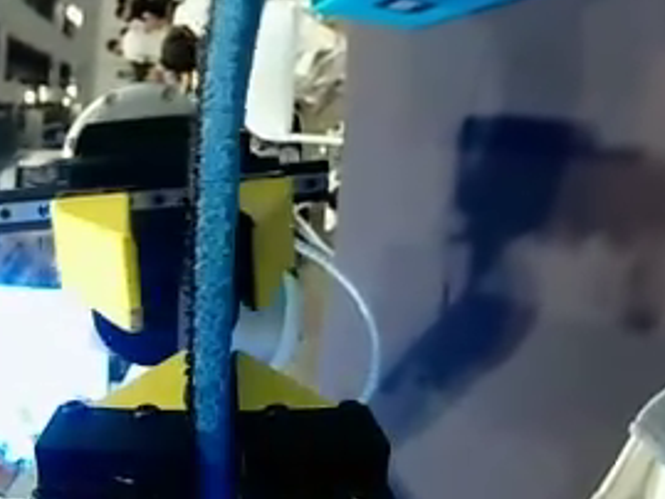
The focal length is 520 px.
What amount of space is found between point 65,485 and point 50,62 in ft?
25.500

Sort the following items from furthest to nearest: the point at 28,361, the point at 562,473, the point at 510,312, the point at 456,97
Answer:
the point at 28,361
the point at 456,97
the point at 510,312
the point at 562,473

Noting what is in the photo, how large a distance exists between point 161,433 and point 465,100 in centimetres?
51.9

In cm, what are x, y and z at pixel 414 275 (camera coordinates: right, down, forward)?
(10.3, 3.4, 65.3)

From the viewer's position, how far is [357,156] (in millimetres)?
810

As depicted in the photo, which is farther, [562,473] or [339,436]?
[562,473]

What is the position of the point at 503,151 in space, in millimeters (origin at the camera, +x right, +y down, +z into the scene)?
(168, -87, 481)

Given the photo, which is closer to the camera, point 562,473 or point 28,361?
point 562,473

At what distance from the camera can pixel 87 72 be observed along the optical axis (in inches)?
252.30

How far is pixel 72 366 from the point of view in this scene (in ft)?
5.542

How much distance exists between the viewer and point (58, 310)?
1692mm

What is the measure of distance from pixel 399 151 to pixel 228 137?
62.3cm

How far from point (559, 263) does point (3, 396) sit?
1855 millimetres

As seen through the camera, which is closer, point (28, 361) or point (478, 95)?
point (478, 95)

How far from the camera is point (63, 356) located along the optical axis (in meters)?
1.678

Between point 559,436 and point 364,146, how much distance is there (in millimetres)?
517

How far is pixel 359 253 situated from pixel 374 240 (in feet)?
0.178

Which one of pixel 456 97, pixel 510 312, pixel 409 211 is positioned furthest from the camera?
pixel 409 211

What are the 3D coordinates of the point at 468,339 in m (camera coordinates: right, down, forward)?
(0.146, 0.098, 0.538)

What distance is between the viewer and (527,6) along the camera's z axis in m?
0.422

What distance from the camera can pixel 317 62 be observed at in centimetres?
212.6

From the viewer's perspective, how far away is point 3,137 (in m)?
6.048

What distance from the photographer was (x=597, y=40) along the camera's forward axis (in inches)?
13.87
